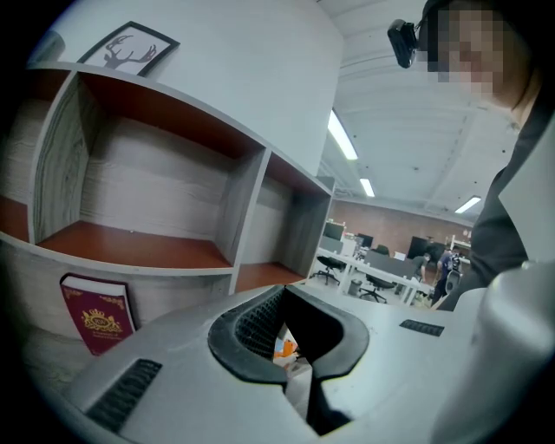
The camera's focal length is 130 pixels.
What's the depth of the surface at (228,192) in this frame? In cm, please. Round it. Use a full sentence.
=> The surface at (228,192) has a depth from the camera of 27 cm.
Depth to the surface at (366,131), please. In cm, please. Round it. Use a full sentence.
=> The surface at (366,131) is at a depth of 171 cm.
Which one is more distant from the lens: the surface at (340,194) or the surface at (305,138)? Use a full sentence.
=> Of the surface at (340,194) and the surface at (305,138), the camera is farther from the surface at (340,194).
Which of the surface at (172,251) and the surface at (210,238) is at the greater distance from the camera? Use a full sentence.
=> Of the two, the surface at (172,251) and the surface at (210,238), the farther is the surface at (210,238).
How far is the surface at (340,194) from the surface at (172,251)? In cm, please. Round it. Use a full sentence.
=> The Euclidean distance from the surface at (340,194) to the surface at (172,251) measures 531 cm.
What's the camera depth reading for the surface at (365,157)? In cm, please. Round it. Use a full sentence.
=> The range from the camera to the surface at (365,157) is 242 cm.
